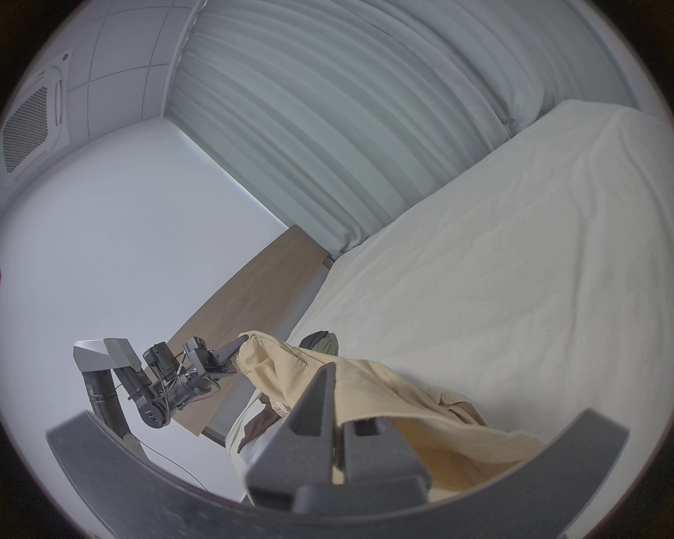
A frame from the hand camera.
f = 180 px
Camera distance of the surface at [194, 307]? 87.7 centimeters.
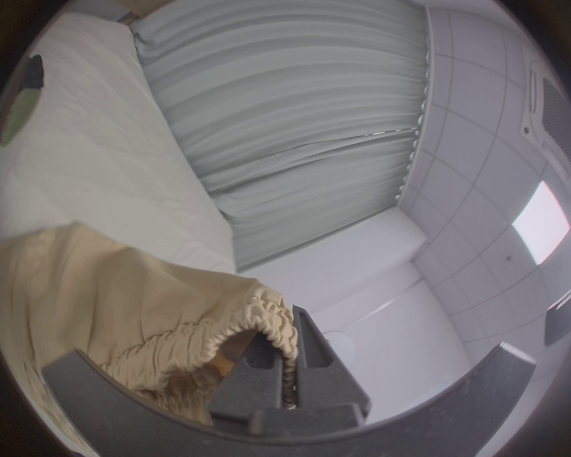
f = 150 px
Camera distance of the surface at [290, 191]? 149.5 centimeters.
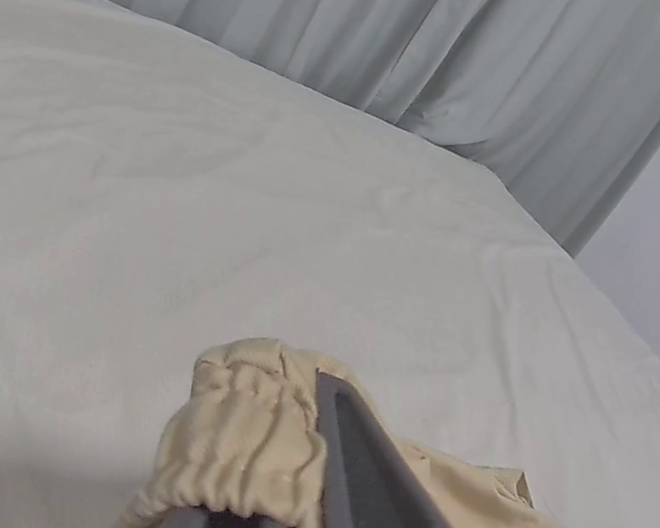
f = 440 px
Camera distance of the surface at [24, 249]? 30.4 centimeters.
